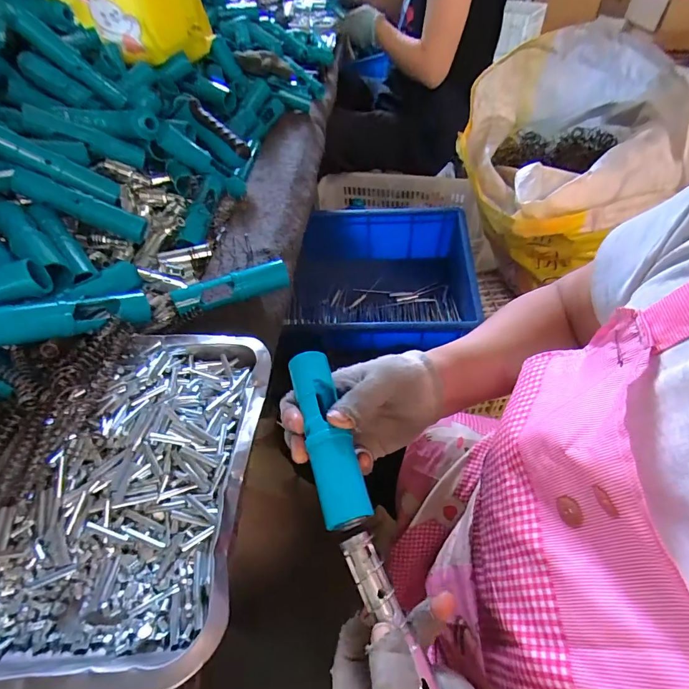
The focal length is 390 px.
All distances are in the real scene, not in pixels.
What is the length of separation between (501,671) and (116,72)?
80.2 centimetres

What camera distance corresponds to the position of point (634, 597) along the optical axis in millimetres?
157

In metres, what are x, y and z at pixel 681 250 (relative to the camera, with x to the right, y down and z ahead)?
(0.195, -0.054, 0.212)

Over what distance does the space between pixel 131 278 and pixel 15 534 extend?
0.800ft

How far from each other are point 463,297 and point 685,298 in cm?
65.2

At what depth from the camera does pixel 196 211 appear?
0.556m

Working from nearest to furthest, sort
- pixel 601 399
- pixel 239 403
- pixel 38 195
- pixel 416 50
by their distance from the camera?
pixel 601 399
pixel 239 403
pixel 38 195
pixel 416 50

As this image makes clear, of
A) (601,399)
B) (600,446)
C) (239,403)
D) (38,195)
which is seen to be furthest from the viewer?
(38,195)

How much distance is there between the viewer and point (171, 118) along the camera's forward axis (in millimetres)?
579

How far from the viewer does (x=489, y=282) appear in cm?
98.4

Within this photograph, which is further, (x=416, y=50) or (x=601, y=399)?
(x=416, y=50)

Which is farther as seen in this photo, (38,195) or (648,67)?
(648,67)

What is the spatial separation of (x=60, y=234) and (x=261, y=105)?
1.580 feet

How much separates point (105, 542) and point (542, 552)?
0.901ft

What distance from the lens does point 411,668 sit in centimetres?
17.8

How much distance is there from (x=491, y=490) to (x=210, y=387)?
0.238m

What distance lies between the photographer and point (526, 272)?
786mm

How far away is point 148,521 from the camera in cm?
27.0

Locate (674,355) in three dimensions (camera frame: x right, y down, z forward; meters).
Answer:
(0.173, 0.006, 0.188)

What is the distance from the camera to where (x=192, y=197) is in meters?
0.563

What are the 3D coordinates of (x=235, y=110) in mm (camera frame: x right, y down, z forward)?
(-181, -397, 720)

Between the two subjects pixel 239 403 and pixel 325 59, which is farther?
pixel 325 59

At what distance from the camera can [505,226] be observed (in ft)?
1.908
